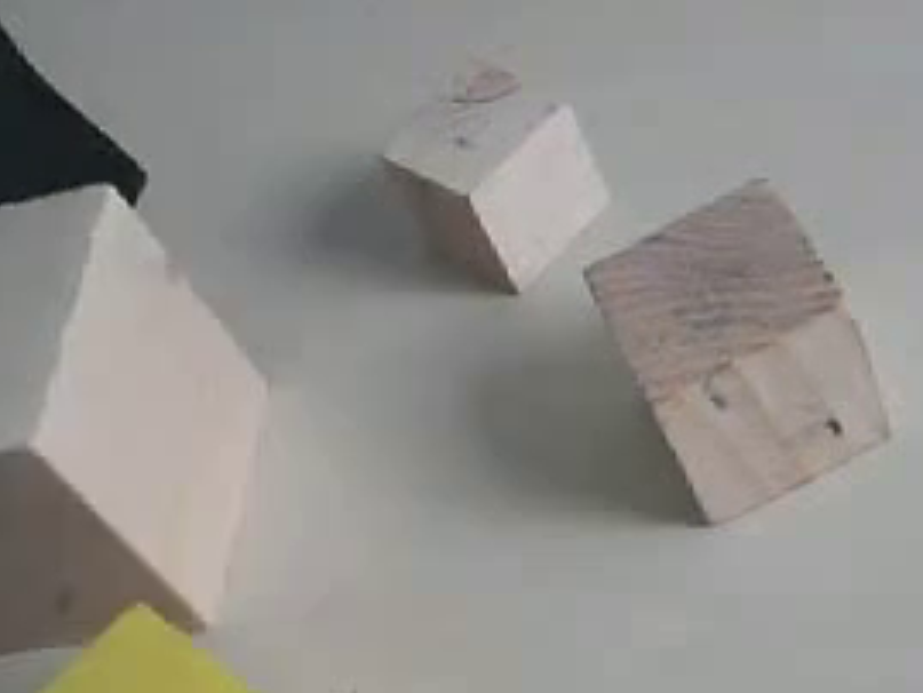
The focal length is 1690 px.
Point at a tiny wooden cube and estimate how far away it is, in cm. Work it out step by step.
Location: (499, 176)
Edge pixels: (428, 106), (567, 244)
Apparent span = sqrt((567 - 428)^2 + (244 - 106)^2) = 196 px
Real span: about 5.3 cm
Distance = focal length * real span / apparent span = 1690 * 5.3 / 196 = 45.7 cm
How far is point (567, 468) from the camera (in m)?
0.433
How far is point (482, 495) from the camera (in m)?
0.437
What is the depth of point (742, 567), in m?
0.400
